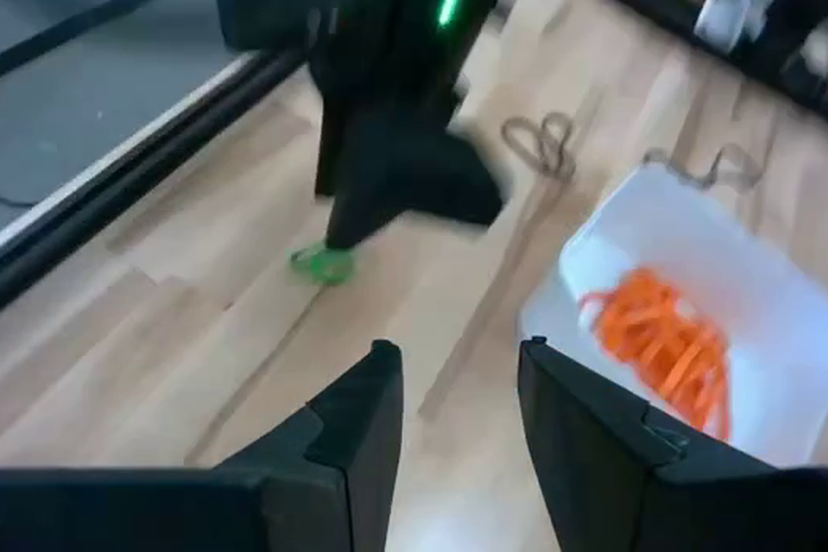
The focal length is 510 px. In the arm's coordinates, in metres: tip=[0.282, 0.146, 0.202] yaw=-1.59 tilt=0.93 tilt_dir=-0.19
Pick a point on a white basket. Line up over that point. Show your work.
White basket: pixel (808, 356)
Spot straight below the gripper: (350, 504)
Error right in the image ≈ 0.303 m
Error up in the image ≈ 0.097 m
Image right, in the arm's axes = (cos(yaw), sin(yaw)) = (cos(-1.59), sin(-1.59)) = (-0.019, -1.000)
Image up, in the arm's axes = (-sin(yaw), cos(yaw)) = (1.000, -0.019)
Move = error right × image right + error up × image up = 0.303 × (-0.019, -1.000) + 0.097 × (1.000, -0.019) = (0.091, -0.305) m
Goal = tip + move = (0.282, 0.146) + (0.091, -0.305) = (0.373, -0.159) m
Distance to move = √(0.091² + (-0.305)²) = 0.318 m
Already lined up (within 0.02 m)? 0.318 ≥ 0.02, so no
